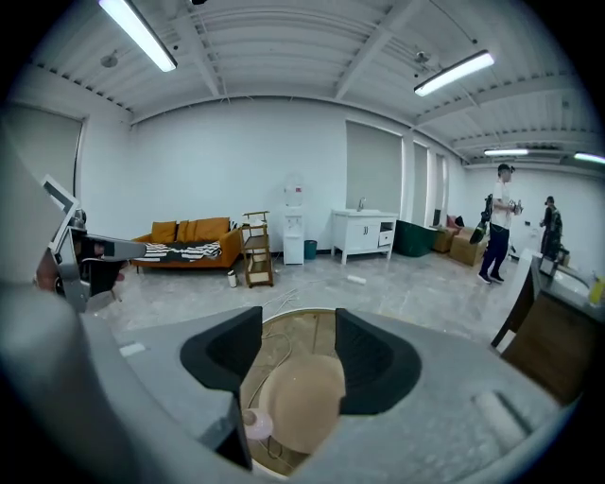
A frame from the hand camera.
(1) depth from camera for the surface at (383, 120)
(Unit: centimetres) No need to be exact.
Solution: Approximately 212 cm.
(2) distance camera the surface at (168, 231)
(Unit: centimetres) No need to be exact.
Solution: Approximately 179 cm.
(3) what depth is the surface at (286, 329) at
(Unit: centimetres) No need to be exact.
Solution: Approximately 57 cm.
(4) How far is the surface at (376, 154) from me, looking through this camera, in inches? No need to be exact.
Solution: Approximately 92 in.
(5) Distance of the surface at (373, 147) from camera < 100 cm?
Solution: No.
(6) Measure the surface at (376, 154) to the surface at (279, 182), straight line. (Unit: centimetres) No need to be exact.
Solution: Approximately 197 cm.
